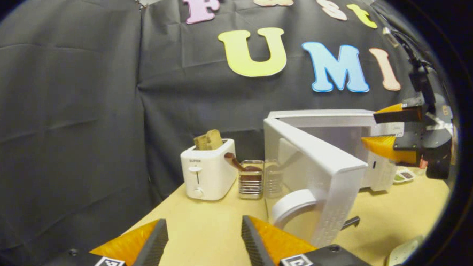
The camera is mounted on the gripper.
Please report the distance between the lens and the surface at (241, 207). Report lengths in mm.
475mm.
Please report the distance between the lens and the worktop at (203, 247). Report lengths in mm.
292mm.
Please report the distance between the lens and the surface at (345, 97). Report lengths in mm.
767mm.
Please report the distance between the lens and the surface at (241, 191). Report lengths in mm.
528mm.
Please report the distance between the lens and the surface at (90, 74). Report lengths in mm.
503mm.
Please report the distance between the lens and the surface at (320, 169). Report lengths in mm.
137mm.
